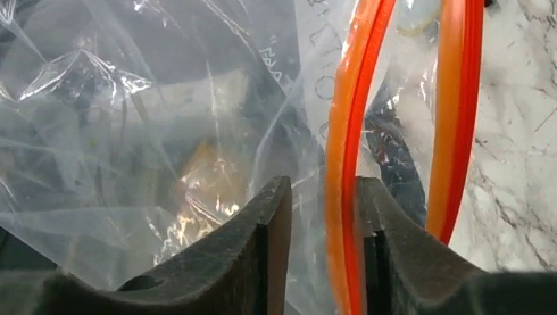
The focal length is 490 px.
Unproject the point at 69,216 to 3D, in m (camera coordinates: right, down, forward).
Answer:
(-0.083, 0.023, 0.213)

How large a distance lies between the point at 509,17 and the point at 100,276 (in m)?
0.372

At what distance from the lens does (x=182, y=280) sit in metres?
0.075

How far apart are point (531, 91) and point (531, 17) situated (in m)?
0.068

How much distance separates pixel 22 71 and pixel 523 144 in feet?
1.077

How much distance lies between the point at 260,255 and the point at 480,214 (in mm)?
331

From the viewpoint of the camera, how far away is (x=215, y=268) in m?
0.082

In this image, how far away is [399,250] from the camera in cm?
8.6

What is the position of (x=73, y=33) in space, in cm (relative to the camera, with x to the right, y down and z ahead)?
(-7.9, -4.9, 20.1)

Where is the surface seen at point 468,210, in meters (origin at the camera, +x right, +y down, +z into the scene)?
(0.158, 0.045, 0.394)

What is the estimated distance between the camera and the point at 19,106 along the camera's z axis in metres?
0.203

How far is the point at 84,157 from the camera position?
0.207 metres

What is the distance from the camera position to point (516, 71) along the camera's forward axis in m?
0.382

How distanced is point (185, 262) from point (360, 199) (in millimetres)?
52

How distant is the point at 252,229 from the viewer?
0.100 metres

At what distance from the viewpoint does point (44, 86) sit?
203mm

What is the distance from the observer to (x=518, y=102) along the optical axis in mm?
372

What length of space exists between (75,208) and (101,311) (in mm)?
182
